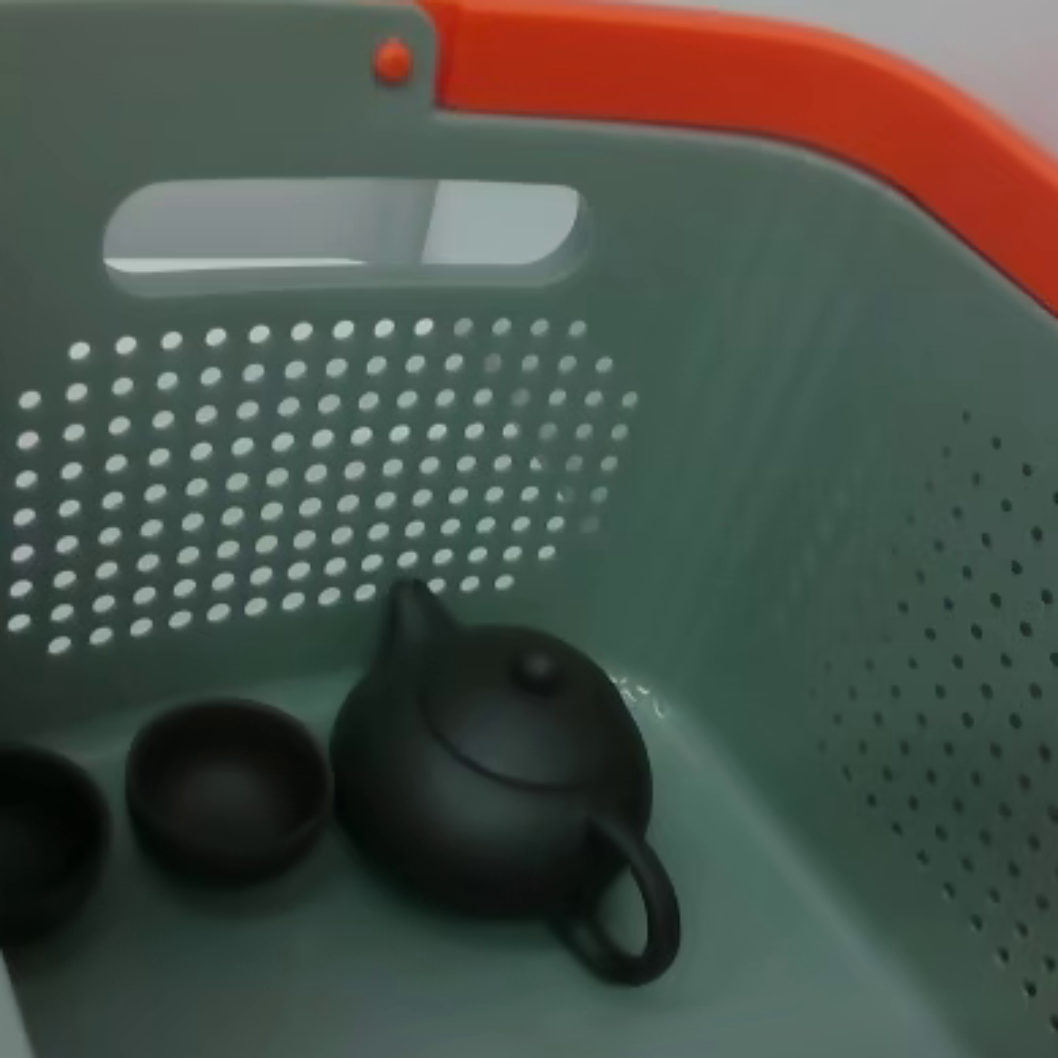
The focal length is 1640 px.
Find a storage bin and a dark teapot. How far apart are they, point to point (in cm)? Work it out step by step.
Storage bin: pixel (983, 564), depth ≈ 38.7 cm
Dark teapot: pixel (493, 776), depth ≈ 38.2 cm
Offset in the image plane ≈ 12.5 cm
Depth offset = 38.7 − 38.2 = 0.5 cm
Straight-line distance = √(offset in the image plane² + depth offset²) = √(12.5² + 0.5²) = 12.5 cm
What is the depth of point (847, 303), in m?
0.403
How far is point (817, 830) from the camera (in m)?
0.450
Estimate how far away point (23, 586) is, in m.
0.375
